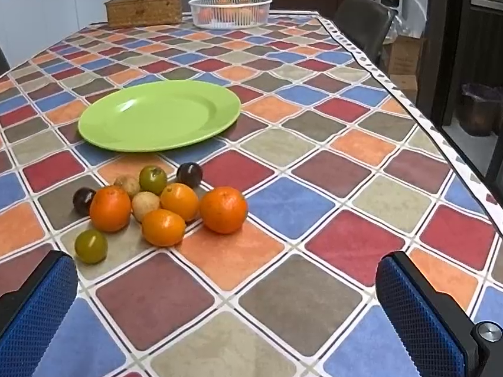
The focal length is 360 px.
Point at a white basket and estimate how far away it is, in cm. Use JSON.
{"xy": [236, 10], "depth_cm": 100.5}
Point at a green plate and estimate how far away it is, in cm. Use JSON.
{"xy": [157, 114], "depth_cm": 50.0}
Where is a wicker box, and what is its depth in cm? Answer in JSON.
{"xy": [154, 8], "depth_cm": 112.2}
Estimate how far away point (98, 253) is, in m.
0.26
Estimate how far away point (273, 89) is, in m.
0.58
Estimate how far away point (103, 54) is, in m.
0.84
